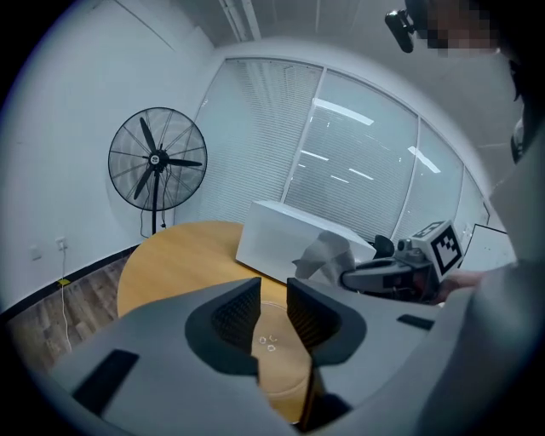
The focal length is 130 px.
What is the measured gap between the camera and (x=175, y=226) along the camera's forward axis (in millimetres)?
577

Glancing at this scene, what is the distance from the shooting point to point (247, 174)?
104.6 centimetres

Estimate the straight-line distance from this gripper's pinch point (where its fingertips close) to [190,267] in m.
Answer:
0.411

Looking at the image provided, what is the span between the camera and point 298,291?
0.311 ft

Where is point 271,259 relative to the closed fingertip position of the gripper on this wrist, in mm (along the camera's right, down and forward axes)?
(-16, 97, 335)

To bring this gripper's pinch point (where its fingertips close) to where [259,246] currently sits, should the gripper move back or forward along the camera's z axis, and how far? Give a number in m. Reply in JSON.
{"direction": "forward", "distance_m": 0.339}

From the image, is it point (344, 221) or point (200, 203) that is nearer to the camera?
point (344, 221)

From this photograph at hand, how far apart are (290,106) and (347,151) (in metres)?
0.596

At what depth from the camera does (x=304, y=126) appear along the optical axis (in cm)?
89.9

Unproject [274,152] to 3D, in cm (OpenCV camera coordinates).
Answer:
(0.9, -53.0, 97.7)

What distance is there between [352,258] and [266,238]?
0.968 ft

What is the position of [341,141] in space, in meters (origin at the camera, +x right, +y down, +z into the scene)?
(0.540, -0.605, 0.875)

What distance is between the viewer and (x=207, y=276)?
1.224 feet

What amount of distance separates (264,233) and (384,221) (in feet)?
3.669

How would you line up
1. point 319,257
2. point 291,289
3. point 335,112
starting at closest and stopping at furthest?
1. point 291,289
2. point 319,257
3. point 335,112

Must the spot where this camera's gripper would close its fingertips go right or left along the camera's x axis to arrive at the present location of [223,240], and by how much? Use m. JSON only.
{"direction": "left", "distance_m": 0.267}

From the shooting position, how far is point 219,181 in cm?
109.5

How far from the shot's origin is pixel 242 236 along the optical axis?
0.460 m

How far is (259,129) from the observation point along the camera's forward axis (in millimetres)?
961

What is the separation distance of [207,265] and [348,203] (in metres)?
1.043

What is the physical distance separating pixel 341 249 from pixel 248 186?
3.216 ft

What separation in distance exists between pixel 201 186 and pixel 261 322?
1.223 metres

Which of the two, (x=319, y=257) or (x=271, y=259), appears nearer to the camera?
(x=319, y=257)

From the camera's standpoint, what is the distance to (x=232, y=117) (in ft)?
3.172

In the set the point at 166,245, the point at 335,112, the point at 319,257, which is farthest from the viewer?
the point at 335,112

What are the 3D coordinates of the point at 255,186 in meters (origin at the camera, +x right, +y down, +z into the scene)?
(-0.148, -0.254, 1.053)

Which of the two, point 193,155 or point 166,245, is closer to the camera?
point 166,245
